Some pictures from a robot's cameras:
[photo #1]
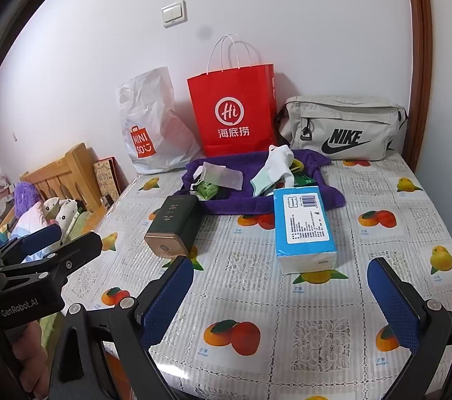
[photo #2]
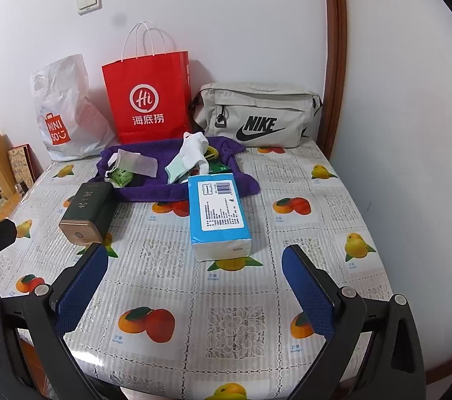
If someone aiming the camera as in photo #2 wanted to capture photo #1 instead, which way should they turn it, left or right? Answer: left
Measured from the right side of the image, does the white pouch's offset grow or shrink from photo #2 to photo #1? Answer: shrink
